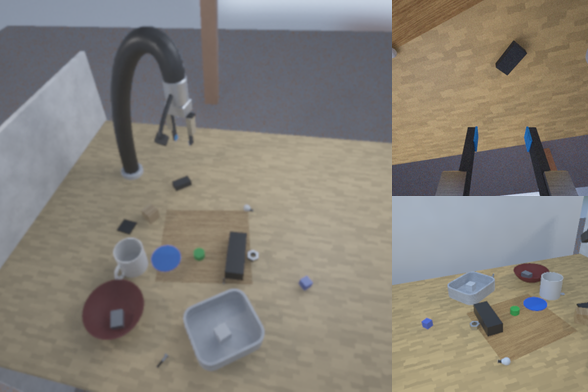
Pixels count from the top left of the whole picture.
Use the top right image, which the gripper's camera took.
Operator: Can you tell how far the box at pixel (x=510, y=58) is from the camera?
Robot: 30.4 cm
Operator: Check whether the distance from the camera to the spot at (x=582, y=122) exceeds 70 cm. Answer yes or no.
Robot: No
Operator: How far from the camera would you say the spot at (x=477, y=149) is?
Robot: 58.2 cm
